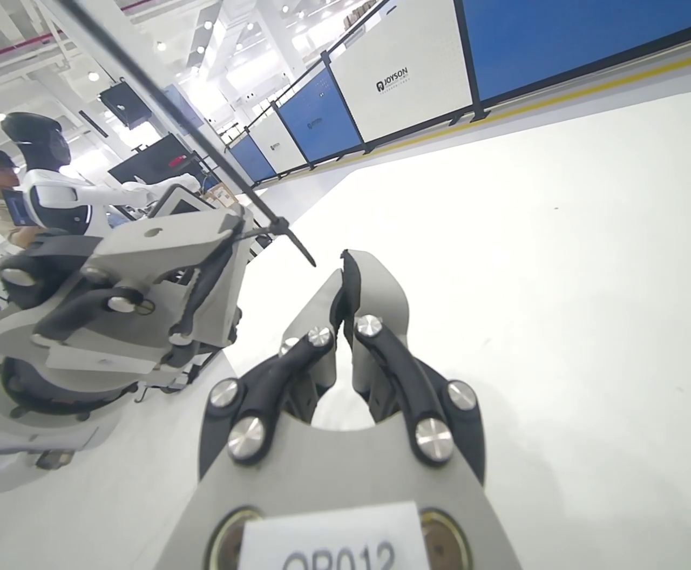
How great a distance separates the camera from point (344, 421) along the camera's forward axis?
0.713 feet

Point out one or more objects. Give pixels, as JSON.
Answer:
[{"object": "black zip tie", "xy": [280, 223]}]

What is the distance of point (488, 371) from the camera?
187 mm

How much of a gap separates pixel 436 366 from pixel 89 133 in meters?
5.214

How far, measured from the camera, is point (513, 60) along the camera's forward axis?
1.578 meters

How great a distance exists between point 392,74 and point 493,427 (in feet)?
8.411

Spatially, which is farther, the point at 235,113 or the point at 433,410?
the point at 235,113

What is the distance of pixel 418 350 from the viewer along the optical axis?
230 mm

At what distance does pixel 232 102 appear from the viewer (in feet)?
14.526

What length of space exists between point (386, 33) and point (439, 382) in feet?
8.433

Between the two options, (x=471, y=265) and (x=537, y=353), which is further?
(x=471, y=265)

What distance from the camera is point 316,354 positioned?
0.259 feet

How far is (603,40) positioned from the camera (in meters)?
1.328

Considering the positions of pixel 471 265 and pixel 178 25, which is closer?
pixel 471 265

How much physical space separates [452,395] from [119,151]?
16.055 feet

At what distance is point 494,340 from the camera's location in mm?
201

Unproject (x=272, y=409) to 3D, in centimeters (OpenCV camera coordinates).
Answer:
(-2.4, 3.8, 6.3)

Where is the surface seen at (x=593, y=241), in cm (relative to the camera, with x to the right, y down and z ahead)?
(21.1, -2.4, 21.9)
